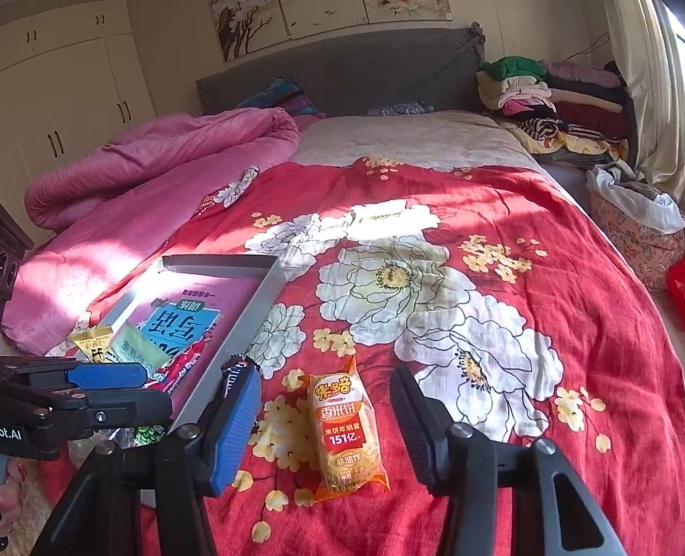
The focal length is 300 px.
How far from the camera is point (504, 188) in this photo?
1.591 ft

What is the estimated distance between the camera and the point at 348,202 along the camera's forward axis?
510 millimetres

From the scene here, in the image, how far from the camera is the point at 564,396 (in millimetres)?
176

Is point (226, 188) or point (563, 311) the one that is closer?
point (563, 311)

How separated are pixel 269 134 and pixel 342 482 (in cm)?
102.0

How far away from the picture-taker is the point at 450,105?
62.70 inches

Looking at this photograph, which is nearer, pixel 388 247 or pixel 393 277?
pixel 393 277

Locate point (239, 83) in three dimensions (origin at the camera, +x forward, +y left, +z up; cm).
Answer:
(183.5, 76.0, 151.4)

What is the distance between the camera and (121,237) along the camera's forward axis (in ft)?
1.486

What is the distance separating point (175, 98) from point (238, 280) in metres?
2.822

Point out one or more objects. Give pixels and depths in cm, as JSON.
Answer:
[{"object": "pink quilt", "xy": [161, 161], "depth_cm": 69.5}, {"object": "red flowered bedspread", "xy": [549, 229], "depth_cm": 34.7}]

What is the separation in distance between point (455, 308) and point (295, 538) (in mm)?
223

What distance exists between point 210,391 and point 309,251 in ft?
0.735

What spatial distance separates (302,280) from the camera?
35.4 cm

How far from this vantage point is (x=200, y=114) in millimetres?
2132

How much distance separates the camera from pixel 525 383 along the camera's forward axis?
0.192 m

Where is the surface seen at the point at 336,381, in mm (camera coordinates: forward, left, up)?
(196, 4, -71)

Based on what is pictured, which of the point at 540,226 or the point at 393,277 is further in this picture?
the point at 540,226
